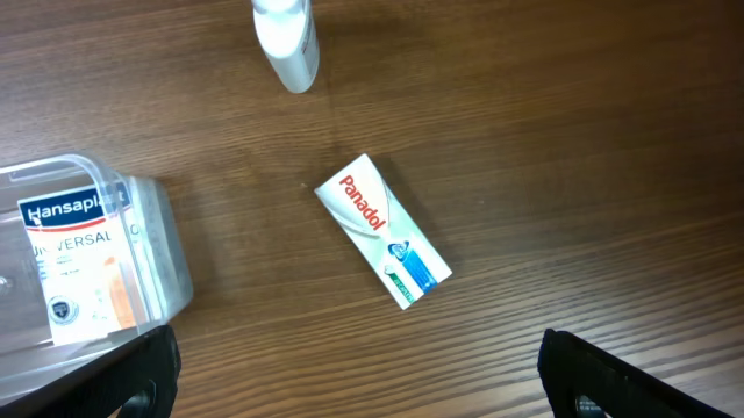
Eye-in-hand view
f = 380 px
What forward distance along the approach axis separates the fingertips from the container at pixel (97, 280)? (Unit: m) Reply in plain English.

The approach depth from the fingertips to the container at pixel (97, 280) is about 0.146 m.

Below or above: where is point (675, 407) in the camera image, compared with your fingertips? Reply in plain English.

In the camera image, point (675, 407) is below the fingertips.

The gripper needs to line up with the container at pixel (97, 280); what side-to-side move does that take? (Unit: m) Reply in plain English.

Lining my fingers up with the container at pixel (97, 280) takes a sideways move of 0.193 m left.

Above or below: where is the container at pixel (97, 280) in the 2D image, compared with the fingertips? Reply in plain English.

The container at pixel (97, 280) appears above the fingertips in the 2D image.

